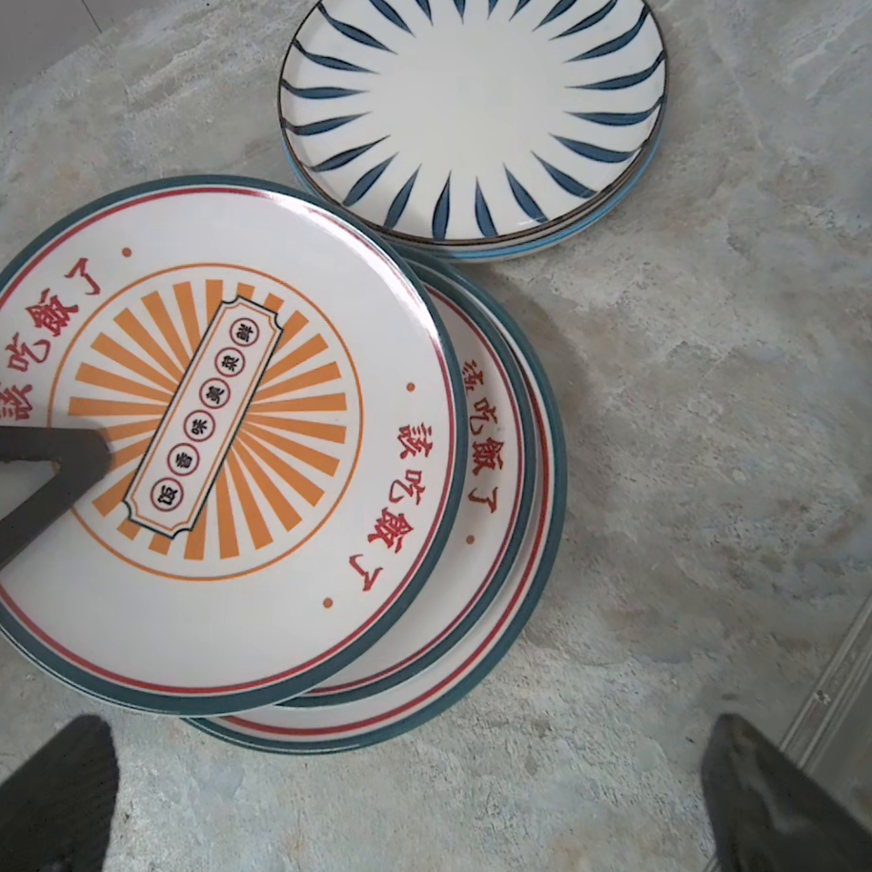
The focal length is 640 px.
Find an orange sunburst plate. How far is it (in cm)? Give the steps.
Location: (204, 444)
Edges: (167, 181), (257, 702)
Size in the image = √((257 - 167)² + (702 - 181)²) = 529 px
Physical size ≈ 18.3 cm
Distance = focal length × physical size / size in the image = 640 × 18.3 / 529 = 22.1 cm
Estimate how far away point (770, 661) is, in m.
0.25
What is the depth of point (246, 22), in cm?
41.2
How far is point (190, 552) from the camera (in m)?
0.23
